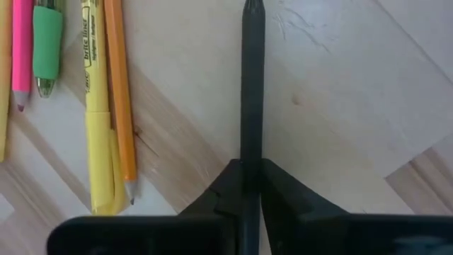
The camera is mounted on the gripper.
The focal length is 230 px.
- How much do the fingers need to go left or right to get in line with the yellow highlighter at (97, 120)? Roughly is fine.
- Roughly 67 millimetres left for the yellow highlighter at (97, 120).
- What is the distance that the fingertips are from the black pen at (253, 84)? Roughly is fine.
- Close to 39 millimetres.
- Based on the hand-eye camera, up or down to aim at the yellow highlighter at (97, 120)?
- Up, in its own frame.
